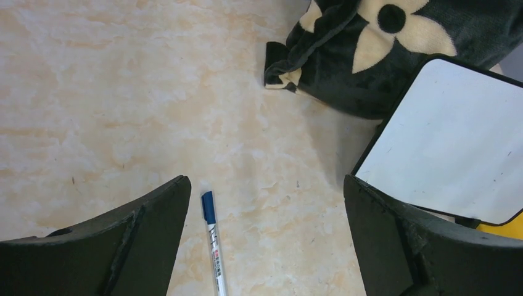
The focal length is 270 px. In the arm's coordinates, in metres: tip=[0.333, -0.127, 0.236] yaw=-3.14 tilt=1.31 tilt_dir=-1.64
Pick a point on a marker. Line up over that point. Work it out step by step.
Marker: pixel (208, 205)
Where the gripper would land: (220, 231)
Gap right in the image ≈ -0.019 m
Gap up in the image ≈ 0.031 m
Image right, in the arm's axes = (cos(yaw), sin(yaw)) = (cos(-3.14), sin(-3.14)) = (-1.000, -0.002)
Image up, in the arm's axes = (-sin(yaw), cos(yaw)) = (0.002, -1.000)
Move = gap right * image right + gap up * image up = -0.019 * (-1.000, -0.002) + 0.031 * (0.002, -1.000) = (0.019, -0.031) m
Goal = tip + move = (0.333, -0.127) + (0.019, -0.031) = (0.352, -0.158) m
Length of the move = sqrt(0.019^2 + (-0.031)^2) = 0.036 m
Already lined up (within 0.02 m)? 0.036 >= 0.02, so no
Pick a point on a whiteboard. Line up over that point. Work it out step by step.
Whiteboard: pixel (441, 163)
Where the gripper would land: (220, 231)
Gap right in the image ≈ 0.287 m
Gap up in the image ≈ 0.091 m
Image right, in the arm's axes = (cos(yaw), sin(yaw)) = (cos(-3.14), sin(-3.14)) = (-1.000, -0.002)
Image up, in the arm's axes = (-sin(yaw), cos(yaw)) = (0.002, -1.000)
Move = gap right * image right + gap up * image up = 0.287 * (-1.000, -0.002) + 0.091 * (0.002, -1.000) = (-0.287, -0.092) m
Goal = tip + move = (0.333, -0.127) + (-0.287, -0.092) = (0.046, -0.219) m
Length of the move = sqrt((-0.287)^2 + (-0.092)^2) = 0.301 m
Already lined up (within 0.02 m)? 0.301 >= 0.02, so no
